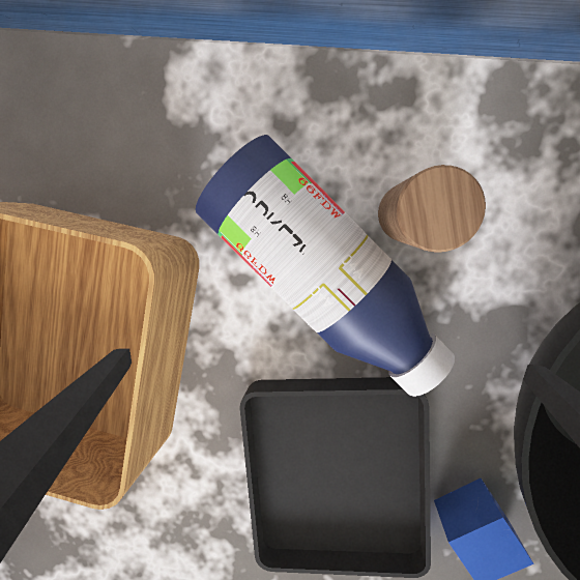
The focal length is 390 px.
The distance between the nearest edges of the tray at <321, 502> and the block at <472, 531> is 0.6cm.
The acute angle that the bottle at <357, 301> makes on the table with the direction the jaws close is 42 deg.
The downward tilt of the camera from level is 78 deg.
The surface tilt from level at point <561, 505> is 60 deg.
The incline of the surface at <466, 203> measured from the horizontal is 0 deg.
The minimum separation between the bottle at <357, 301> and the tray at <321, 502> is 0.4cm.
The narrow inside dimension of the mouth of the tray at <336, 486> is 9.8cm.
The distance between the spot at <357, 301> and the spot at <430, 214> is 4.6cm.
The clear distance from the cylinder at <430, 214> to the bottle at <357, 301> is 0.8cm.
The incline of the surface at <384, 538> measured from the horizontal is 0 deg.
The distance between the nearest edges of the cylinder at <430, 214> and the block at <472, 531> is 14.5cm.
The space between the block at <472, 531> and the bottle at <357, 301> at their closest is 8.0cm.
